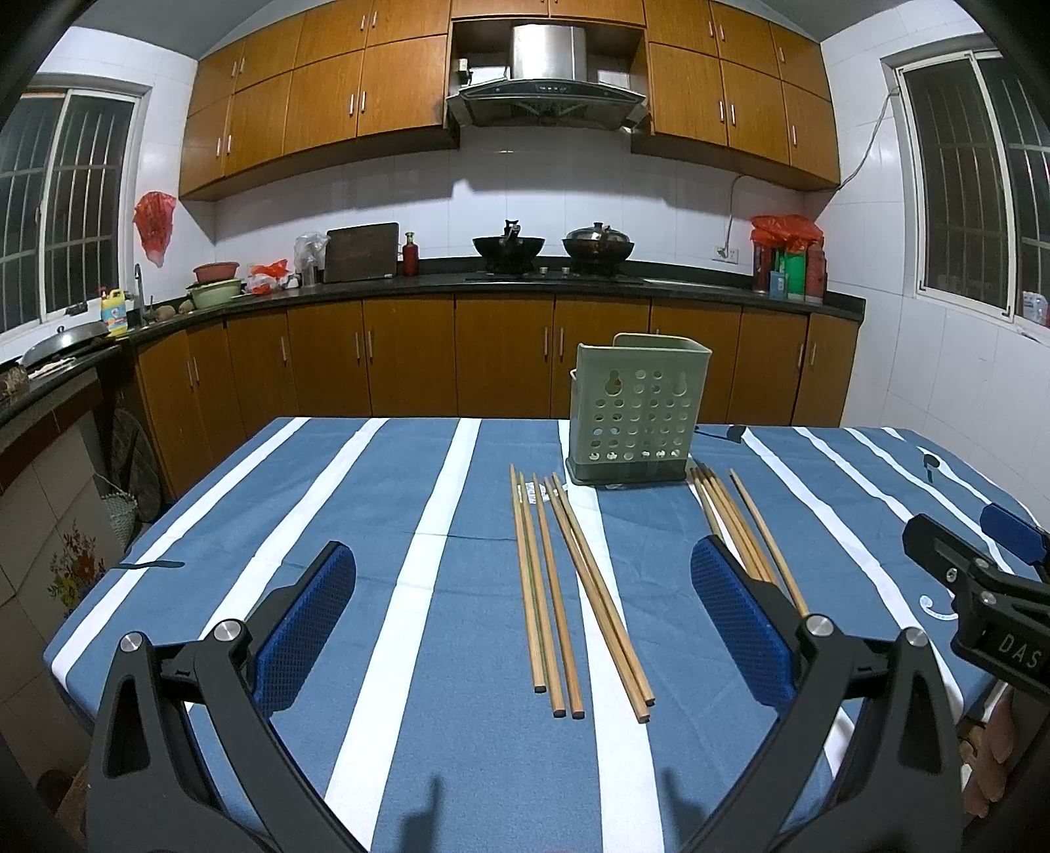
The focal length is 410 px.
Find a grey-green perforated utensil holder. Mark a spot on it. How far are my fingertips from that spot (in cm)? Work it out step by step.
Where the fingertips would meet: pixel (523, 531), depth ~ 13.1 cm
Grey-green perforated utensil holder: pixel (636, 389), depth ~ 37.7 cm
Ahead = object depth - fingertip depth = 37.7 - 13.1 = 24.6 cm
Right of the fingertips ~ 10.8 cm
Down from the fingertips ~ -7.0 cm
Straight-line distance = sqrt(ahead**2 + right**2 + down**2) = sqrt(24.6**2 + 10.8**2 + (-7.0)**2) = 27.8 cm
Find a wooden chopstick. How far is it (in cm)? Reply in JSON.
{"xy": [530, 531], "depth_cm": 33.7}
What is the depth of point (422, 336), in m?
1.55
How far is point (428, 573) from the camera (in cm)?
28.8
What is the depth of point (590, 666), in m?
0.21
